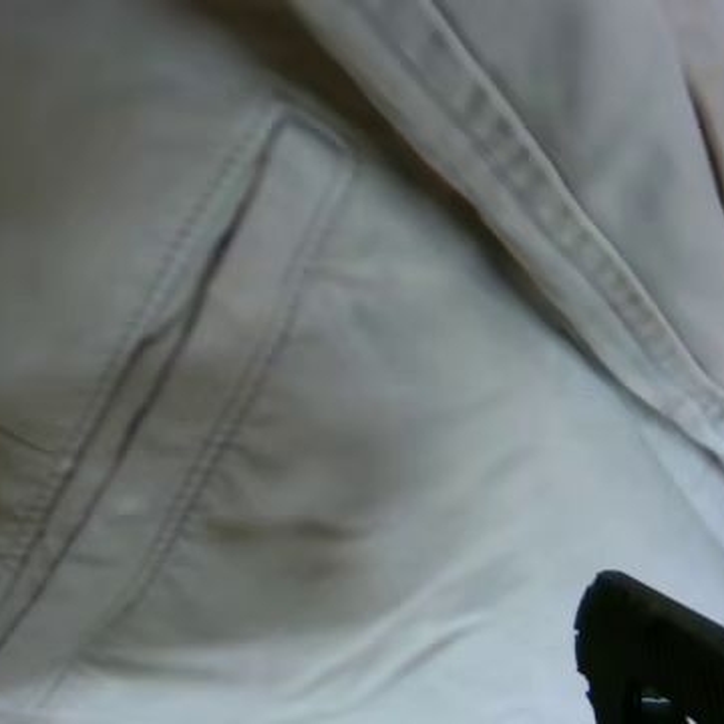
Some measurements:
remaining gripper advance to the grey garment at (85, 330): 2.8 in
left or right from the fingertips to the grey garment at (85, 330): Left
